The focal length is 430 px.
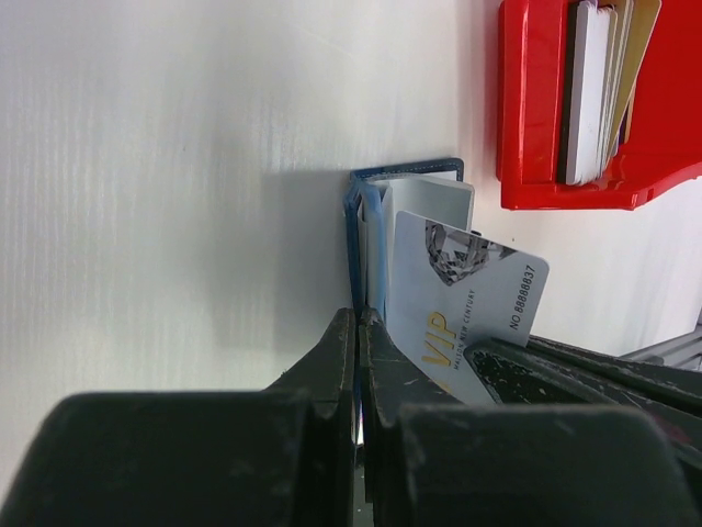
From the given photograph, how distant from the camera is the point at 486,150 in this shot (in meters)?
0.261

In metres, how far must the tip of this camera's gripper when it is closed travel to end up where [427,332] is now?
0.030

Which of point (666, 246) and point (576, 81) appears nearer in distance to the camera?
point (576, 81)

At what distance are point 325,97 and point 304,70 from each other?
0.047ft

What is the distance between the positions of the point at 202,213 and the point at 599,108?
0.669 ft

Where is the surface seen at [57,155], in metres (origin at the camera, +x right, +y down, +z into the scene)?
(-0.097, -0.035, 0.138)

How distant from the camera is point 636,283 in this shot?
1.500 ft

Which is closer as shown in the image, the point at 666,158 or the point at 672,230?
the point at 666,158

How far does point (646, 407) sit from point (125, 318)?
0.176 meters

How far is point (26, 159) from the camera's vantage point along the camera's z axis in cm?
13.4

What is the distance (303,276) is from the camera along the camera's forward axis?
0.205 meters

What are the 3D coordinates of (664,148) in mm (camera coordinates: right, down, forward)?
(220, -82, 302)

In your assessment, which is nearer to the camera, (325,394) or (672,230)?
(325,394)

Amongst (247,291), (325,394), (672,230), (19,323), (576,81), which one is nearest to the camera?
(325,394)

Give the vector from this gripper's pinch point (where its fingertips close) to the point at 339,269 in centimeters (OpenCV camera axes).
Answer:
(-1.0, -1.6, 6.8)

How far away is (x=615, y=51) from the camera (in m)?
0.213

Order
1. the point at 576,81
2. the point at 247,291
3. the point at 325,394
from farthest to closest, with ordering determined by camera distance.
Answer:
the point at 576,81, the point at 247,291, the point at 325,394

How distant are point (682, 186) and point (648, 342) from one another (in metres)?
0.193

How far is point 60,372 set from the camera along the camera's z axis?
0.504ft

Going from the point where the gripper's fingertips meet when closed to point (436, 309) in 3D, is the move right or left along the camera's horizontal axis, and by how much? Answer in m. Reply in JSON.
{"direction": "right", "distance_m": 0.028}

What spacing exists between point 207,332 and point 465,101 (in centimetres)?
18.4

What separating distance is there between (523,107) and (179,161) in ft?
0.564

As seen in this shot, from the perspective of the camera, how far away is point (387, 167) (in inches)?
8.64

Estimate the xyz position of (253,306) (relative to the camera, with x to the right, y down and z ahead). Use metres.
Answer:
(-0.046, 0.019, 0.194)

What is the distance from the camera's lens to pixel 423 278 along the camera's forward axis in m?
0.154

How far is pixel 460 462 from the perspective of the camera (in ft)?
0.100

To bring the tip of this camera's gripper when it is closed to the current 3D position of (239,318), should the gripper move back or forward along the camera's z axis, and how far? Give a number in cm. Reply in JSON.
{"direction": "forward", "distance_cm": 4.2}
